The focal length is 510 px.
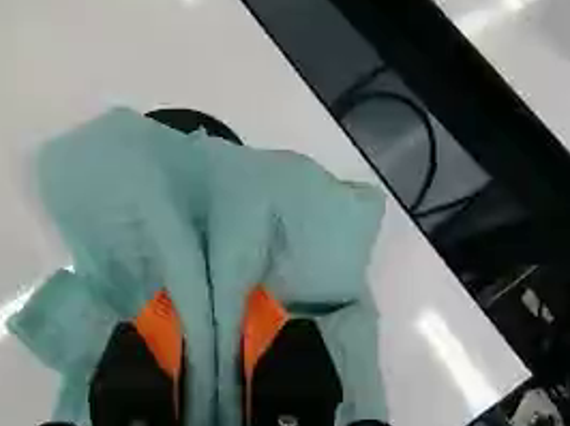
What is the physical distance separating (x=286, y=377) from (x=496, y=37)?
26.2 cm

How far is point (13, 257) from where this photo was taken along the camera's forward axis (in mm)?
255

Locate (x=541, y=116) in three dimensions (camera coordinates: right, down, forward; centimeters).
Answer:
(13.9, -5.3, 30.9)

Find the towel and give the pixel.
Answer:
(211, 198)

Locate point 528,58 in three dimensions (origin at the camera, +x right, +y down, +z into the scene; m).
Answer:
(0.136, -0.088, 0.316)

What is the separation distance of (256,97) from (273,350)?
0.187 meters

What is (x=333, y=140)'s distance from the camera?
295 mm

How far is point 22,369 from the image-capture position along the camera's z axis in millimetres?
244

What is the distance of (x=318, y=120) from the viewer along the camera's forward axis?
296 millimetres

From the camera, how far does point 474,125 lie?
34.0 centimetres

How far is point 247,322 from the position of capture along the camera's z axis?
0.474ft

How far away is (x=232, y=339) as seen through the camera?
0.464 ft

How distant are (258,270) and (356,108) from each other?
3.208ft

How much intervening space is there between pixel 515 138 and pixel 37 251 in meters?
0.281

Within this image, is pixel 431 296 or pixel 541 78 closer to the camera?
pixel 431 296

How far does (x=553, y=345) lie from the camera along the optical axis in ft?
3.115
